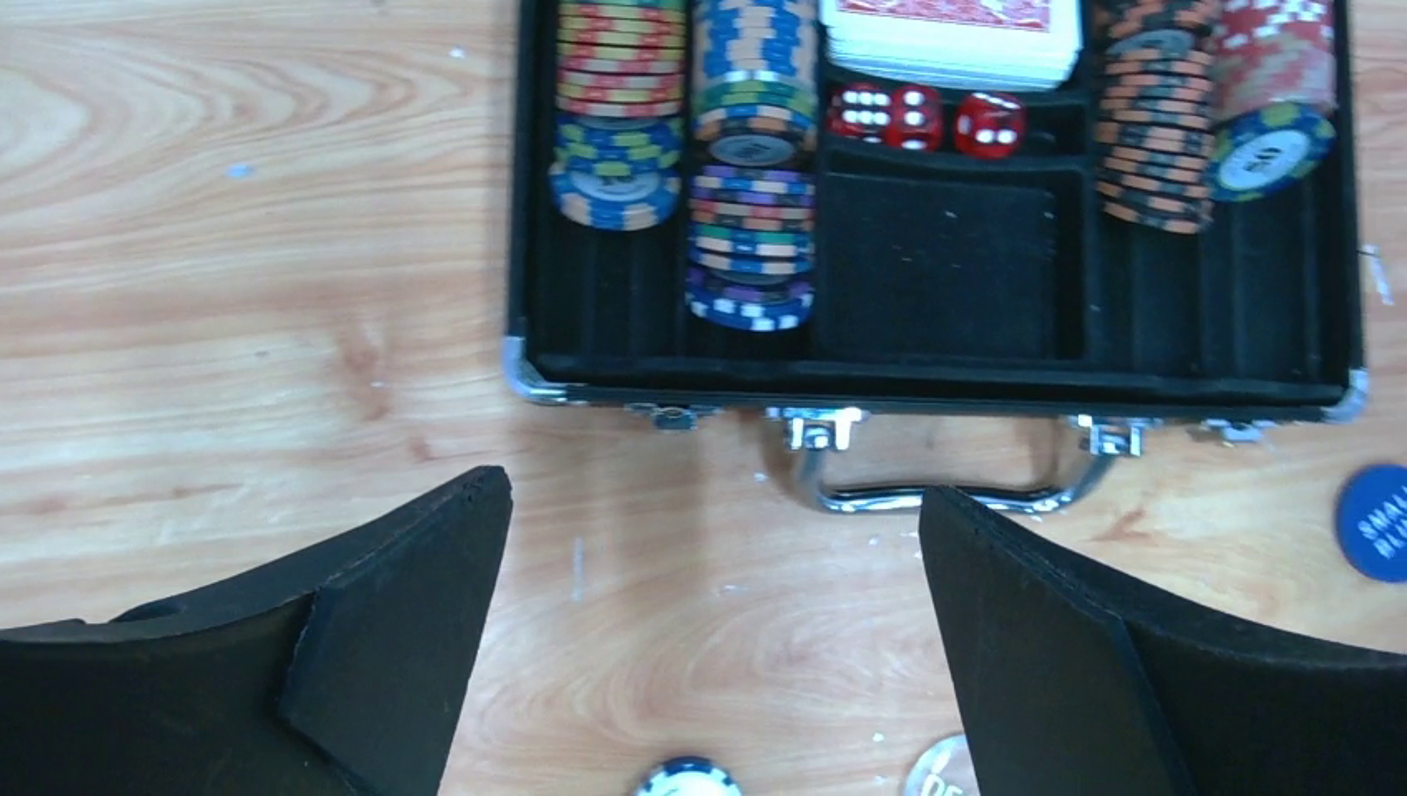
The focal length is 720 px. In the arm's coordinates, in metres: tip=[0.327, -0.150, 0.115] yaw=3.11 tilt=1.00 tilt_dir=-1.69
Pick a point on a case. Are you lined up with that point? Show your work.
Case: pixel (1009, 305)
Spot straight below the gripper: (675, 492)
Offset right in the picture ≈ 0.121 m
Offset up in the picture ≈ 0.072 m
Picture right, in the arm's axes = (cos(yaw), sin(yaw)) = (cos(3.11), sin(3.11)) = (-1.000, 0.032)
Picture up, in the arm's axes = (-sin(yaw), cos(yaw)) = (-0.032, -1.000)
Move = offset right × picture right + offset up × picture up = 0.121 × (-1.000, 0.032) + 0.072 × (-0.032, -1.000) = (-0.123, -0.068) m
New position = tip + move = (0.327, -0.150) + (-0.123, -0.068) = (0.204, -0.218) m
Length of the move = √((-0.123)² + (-0.068)²) = 0.141 m
Lined up (within 0.02 m)? 0.141 ≥ 0.02, so no
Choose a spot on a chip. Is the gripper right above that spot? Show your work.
Chip: pixel (1276, 140)
Spot straight below the gripper: (675, 492)
Offset right in the picture ≈ 0.205 m
Offset up in the picture ≈ 0.129 m
Picture right, in the arm's axes = (cos(yaw), sin(yaw)) = (cos(3.11), sin(3.11)) = (-1.000, 0.032)
Picture up, in the arm's axes = (-sin(yaw), cos(yaw)) = (-0.032, -1.000)
Move = offset right × picture right + offset up × picture up = 0.205 × (-1.000, 0.032) + 0.129 × (-0.032, -1.000) = (-0.209, -0.122) m
New position = tip + move = (0.327, -0.150) + (-0.209, -0.122) = (0.118, -0.272) m
Length of the move = √((-0.209)² + (-0.122)²) = 0.242 m
Lined up (within 0.02 m)? 0.242 ≥ 0.02, so no
